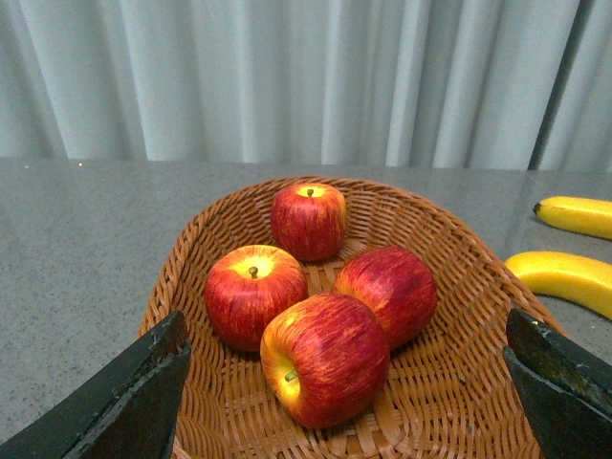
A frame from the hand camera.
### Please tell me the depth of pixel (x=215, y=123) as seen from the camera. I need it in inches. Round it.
26 in

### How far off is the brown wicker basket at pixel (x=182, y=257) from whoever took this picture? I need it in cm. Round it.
28 cm

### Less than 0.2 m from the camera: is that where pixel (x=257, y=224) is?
no

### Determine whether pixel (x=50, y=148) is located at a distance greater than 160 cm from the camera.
no

